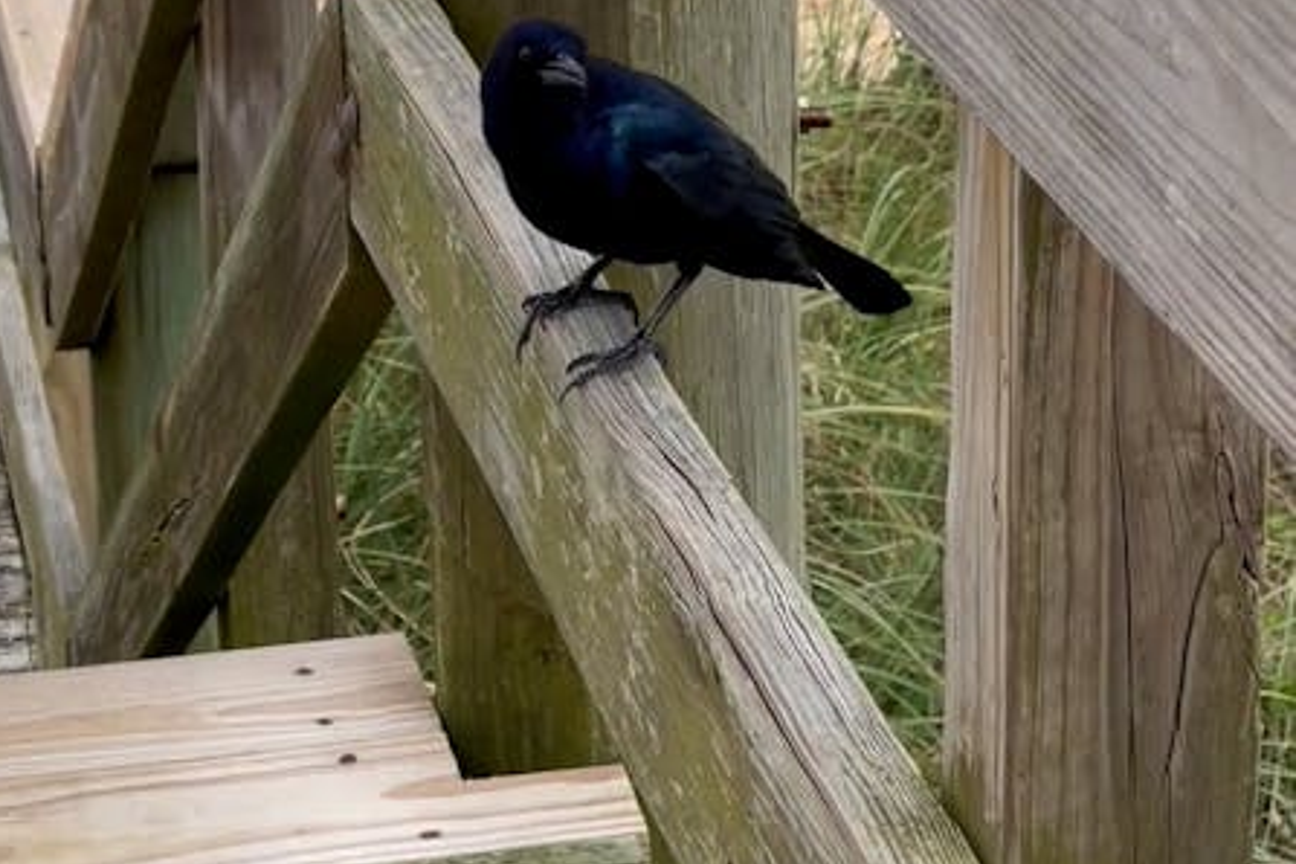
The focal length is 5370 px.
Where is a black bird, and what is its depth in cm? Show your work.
Pixel: (645, 187)
Endpoints: (482, 82), (888, 311)
Apparent span = √((888 − 482)² + (311 − 82)²) = 466 px
Real span ≈ 21.0 cm
Distance = focal length × real span / apparent span = 5370 × 21.0 / 466 = 242.0 cm
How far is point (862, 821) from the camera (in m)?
1.904
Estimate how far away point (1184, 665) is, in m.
1.809
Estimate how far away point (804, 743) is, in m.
1.965
